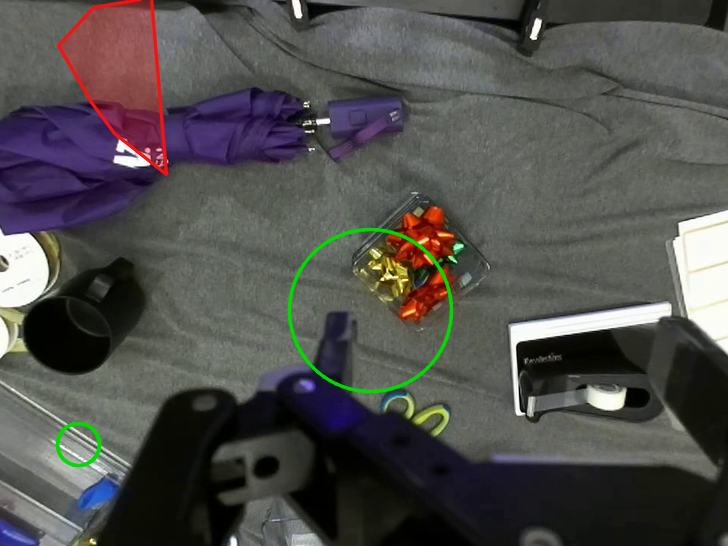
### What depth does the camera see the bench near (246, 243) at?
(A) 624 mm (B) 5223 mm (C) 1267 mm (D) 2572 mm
A

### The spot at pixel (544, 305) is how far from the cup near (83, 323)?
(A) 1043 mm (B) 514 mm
B

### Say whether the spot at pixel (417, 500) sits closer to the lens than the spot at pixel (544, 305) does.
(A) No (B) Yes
B

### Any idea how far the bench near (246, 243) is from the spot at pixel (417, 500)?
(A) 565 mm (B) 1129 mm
A

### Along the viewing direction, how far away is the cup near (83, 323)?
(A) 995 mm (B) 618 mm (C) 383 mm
B

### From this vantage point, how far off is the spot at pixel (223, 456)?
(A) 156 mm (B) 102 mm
B

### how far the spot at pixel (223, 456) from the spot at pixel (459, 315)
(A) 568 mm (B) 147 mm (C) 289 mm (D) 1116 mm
A

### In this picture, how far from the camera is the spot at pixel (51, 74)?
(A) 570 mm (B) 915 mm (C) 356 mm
A

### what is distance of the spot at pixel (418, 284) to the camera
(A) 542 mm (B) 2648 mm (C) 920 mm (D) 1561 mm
A

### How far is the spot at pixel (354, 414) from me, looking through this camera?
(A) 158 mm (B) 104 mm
B

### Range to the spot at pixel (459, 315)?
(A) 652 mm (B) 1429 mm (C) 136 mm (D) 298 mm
A

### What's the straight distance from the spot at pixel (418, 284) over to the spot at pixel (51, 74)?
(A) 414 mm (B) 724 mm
A

